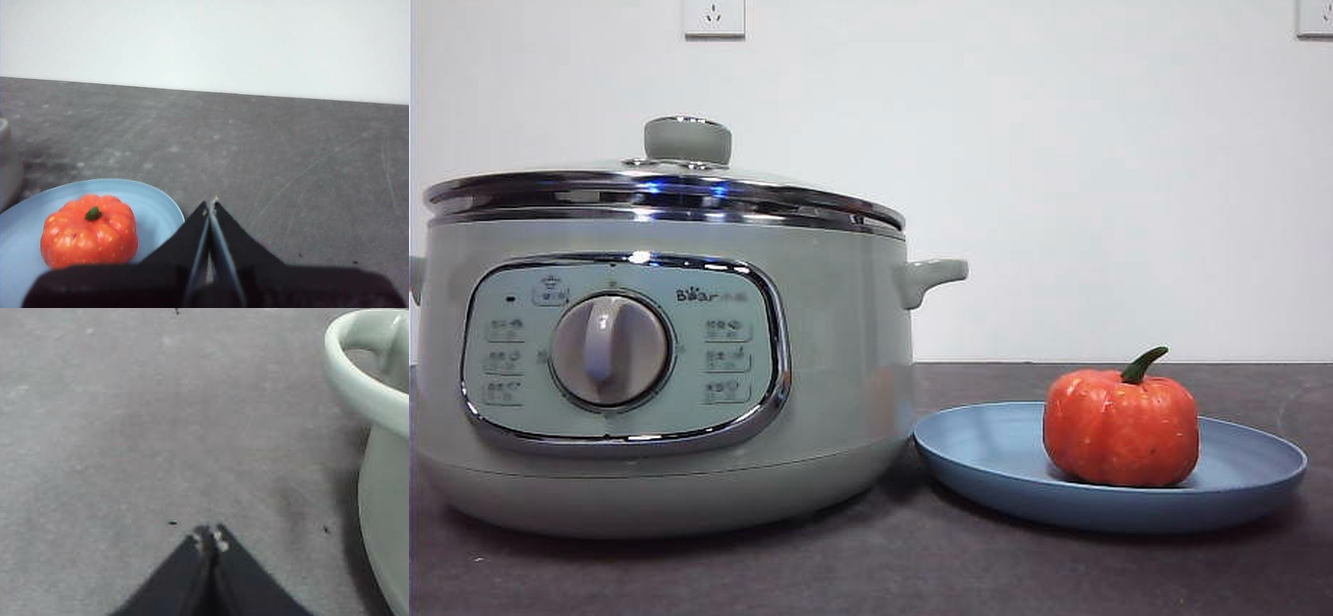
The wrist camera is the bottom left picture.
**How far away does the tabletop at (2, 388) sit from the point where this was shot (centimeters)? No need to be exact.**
40

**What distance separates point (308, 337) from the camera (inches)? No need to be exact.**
19

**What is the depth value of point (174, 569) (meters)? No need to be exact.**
0.11

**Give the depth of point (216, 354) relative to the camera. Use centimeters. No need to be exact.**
45

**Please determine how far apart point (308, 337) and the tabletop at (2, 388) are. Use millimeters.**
220

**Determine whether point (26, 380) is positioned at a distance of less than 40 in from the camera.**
Yes

